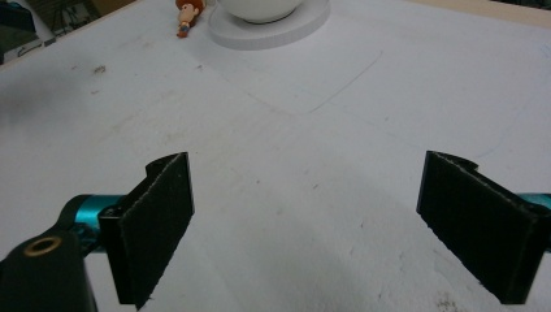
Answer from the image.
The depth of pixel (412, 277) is 15.7 cm.
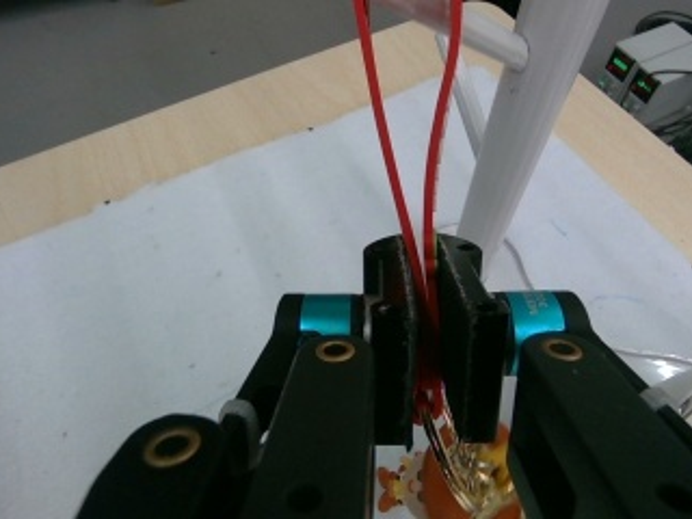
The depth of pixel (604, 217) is 24.4 cm.
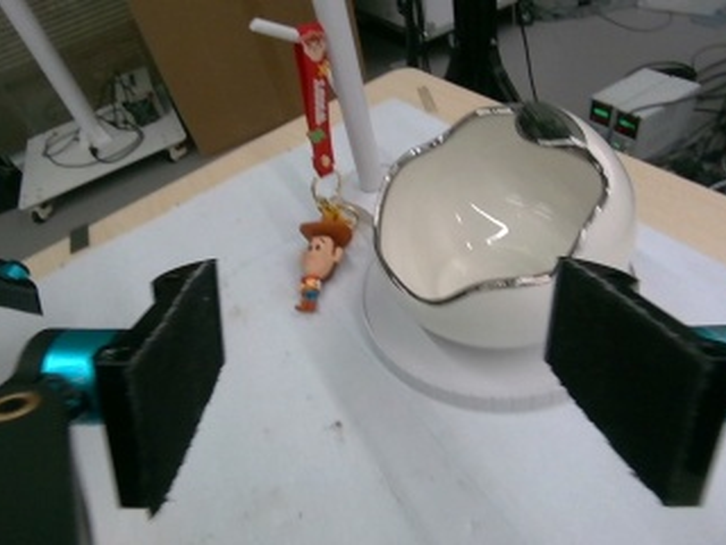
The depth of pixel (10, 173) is 192.4 cm.
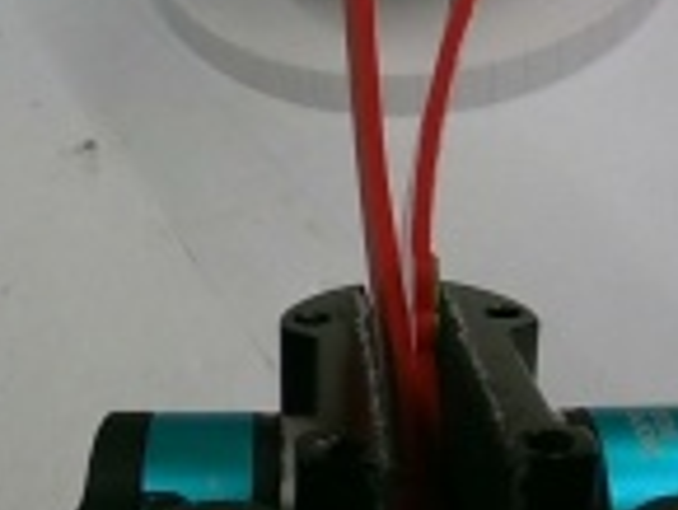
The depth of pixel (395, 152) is 28.2 cm.
